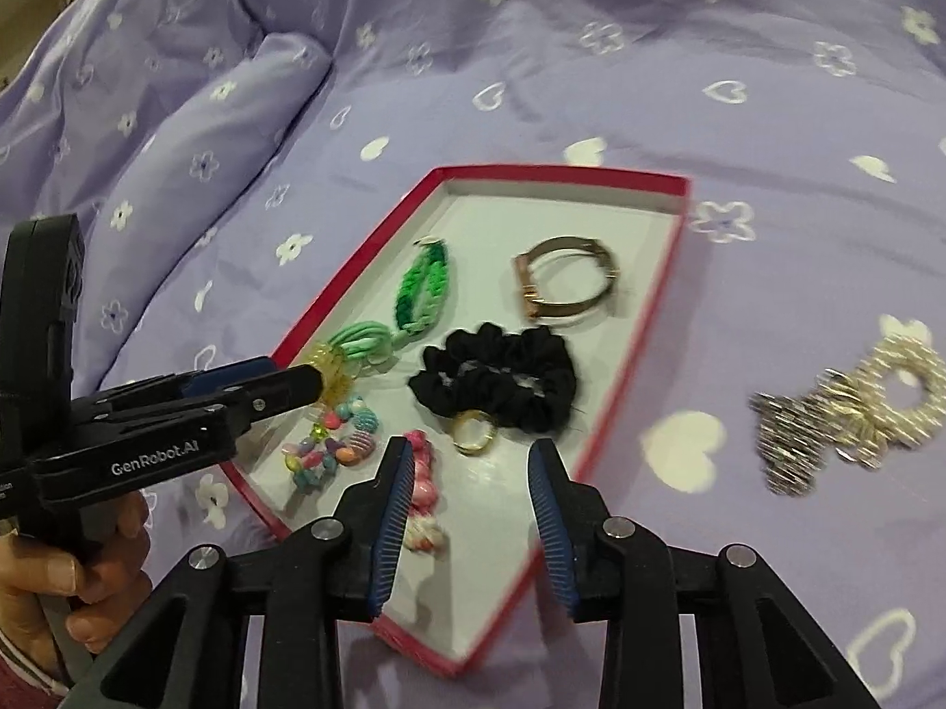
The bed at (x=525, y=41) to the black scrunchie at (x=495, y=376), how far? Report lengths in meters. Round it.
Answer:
Close to 0.38 m.
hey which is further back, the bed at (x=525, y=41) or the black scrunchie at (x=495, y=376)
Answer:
The bed, it's more distant.
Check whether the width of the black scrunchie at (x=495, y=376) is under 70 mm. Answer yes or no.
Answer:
yes
